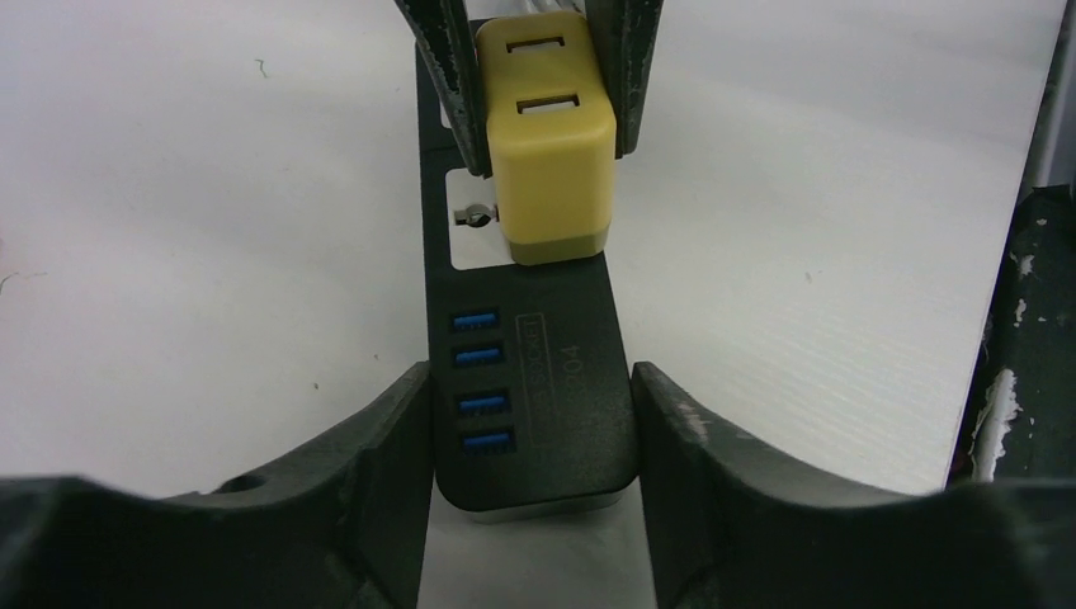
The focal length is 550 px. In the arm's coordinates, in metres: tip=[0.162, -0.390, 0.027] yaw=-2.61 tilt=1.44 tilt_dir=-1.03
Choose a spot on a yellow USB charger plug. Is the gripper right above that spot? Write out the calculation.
Yellow USB charger plug: at (551, 119)
Where the gripper would land: (539, 374)
Error right in the image ≈ 0.008 m
Error up in the image ≈ 0.024 m
Image right, in the arm's axes = (cos(yaw), sin(yaw)) = (cos(-2.61), sin(-2.61)) = (-0.862, -0.507)
Image up, in the arm's axes = (-sin(yaw), cos(yaw)) = (0.507, -0.862)
Move = error right × image right + error up × image up = 0.008 × (-0.862, -0.507) + 0.024 × (0.507, -0.862) = (0.005, -0.025) m
New position = tip + move = (0.162, -0.390) + (0.005, -0.025) = (0.167, -0.415) m
Distance to move = √(0.005² + (-0.025)²) = 0.025 m
Lined up (within 0.02 m)? 0.025 ≥ 0.02, so no
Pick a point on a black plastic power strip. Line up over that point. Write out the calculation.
Black plastic power strip: at (536, 447)
Where the gripper would land: (539, 374)
Error right in the image ≈ 0.000 m
Error up in the image ≈ -0.024 m
Image right, in the arm's axes = (cos(yaw), sin(yaw)) = (cos(-2.61), sin(-2.61)) = (-0.862, -0.507)
Image up, in the arm's axes = (-sin(yaw), cos(yaw)) = (0.507, -0.862)
Move = error right × image right + error up × image up = 0.000 × (-0.862, -0.507) + (-0.024) × (0.507, -0.862) = (-0.012, 0.021) m
New position = tip + move = (0.162, -0.390) + (-0.012, 0.021) = (0.150, -0.369) m
Distance to move = √((-0.012)² + 0.021²) = 0.024 m
Lined up before the move (within 0.02 m)? 0.024 ≥ 0.02, so no
